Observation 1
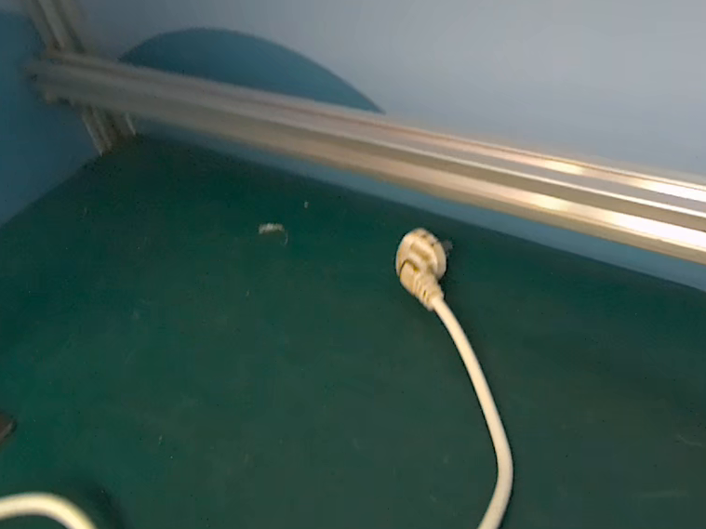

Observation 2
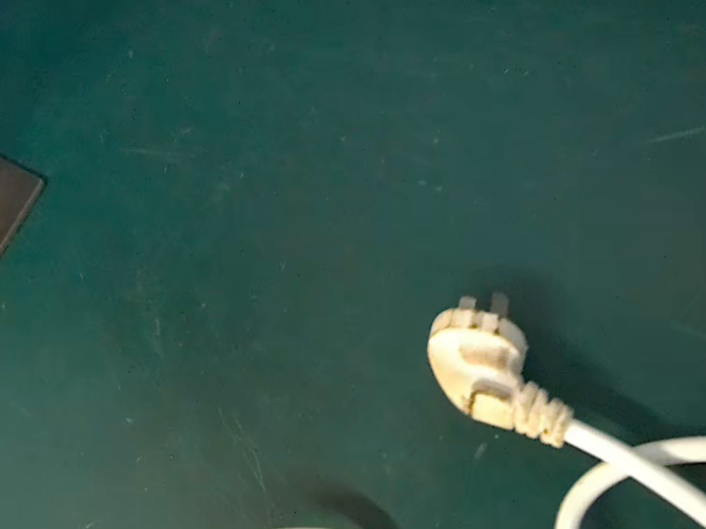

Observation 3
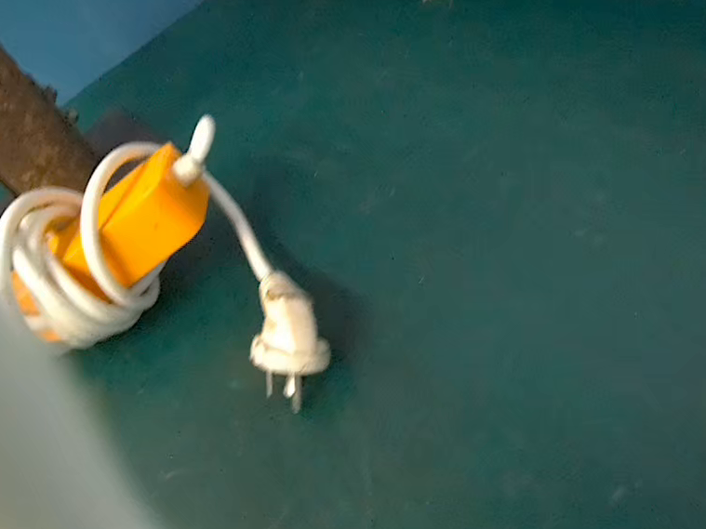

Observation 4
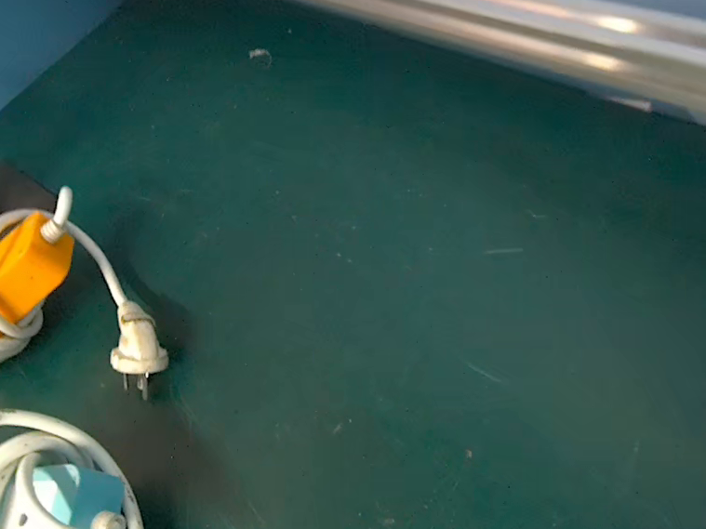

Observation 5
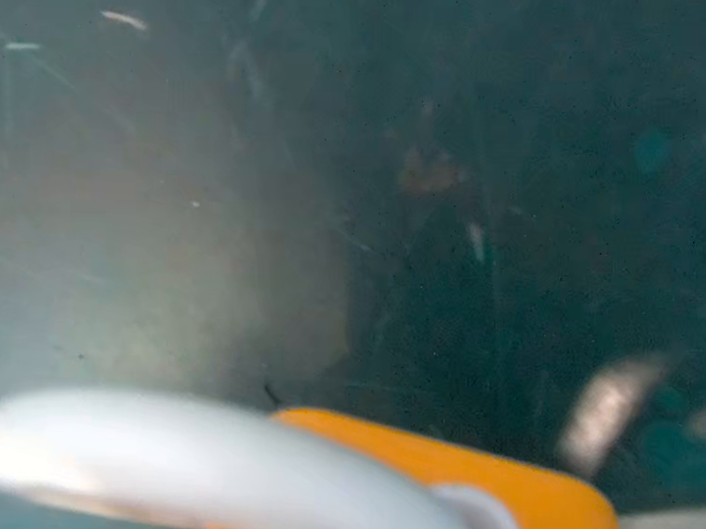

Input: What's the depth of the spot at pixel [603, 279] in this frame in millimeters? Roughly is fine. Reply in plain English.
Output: Its depth is about 86 millimeters.
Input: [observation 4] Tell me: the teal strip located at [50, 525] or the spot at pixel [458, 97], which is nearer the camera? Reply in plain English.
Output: Going with the teal strip located at [50, 525].
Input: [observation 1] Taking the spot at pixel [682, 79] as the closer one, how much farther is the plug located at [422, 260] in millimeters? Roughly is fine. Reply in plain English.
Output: Just about 89 millimeters.
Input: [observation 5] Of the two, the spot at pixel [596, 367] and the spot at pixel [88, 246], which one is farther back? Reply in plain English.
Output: It's the spot at pixel [88, 246].
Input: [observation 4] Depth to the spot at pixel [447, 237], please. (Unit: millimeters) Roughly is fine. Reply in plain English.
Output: Looks like 407 millimeters.
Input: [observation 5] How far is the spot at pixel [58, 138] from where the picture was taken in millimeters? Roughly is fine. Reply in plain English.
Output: Maybe 115 millimeters.
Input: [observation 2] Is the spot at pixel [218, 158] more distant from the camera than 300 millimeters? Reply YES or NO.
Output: YES.
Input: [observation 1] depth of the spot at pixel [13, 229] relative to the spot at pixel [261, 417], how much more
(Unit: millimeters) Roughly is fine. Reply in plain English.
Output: by 222 millimeters
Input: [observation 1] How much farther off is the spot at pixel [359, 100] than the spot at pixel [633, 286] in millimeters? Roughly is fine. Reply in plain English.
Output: By about 86 millimeters.
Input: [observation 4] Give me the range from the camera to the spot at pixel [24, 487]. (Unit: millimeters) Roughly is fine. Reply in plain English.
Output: Maybe 315 millimeters.
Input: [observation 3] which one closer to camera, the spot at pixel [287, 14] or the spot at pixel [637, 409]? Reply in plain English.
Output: The nearer one is the spot at pixel [637, 409].
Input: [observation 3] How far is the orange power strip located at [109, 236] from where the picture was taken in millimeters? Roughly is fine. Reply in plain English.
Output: The camera is 319 millimeters from the orange power strip located at [109, 236].
